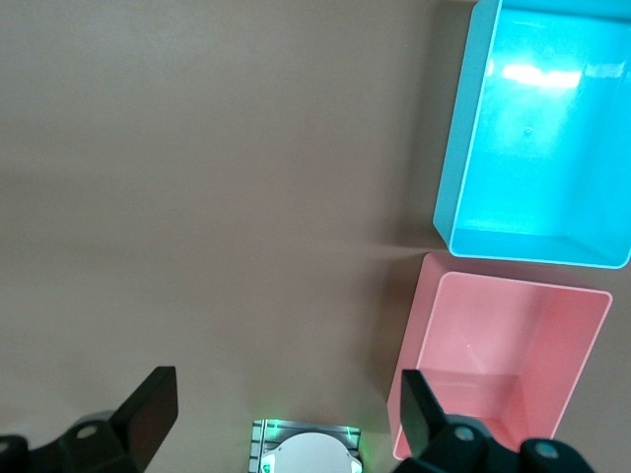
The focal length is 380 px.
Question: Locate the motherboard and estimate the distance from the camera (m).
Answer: I don't see any motherboard in this image.

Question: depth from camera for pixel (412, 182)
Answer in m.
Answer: about 0.529 metres

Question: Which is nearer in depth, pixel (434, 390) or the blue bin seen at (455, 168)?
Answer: the blue bin seen at (455, 168)

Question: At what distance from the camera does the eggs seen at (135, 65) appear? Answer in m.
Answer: No eggs in view, so I can't say.

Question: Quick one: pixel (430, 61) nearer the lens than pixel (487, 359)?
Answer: yep

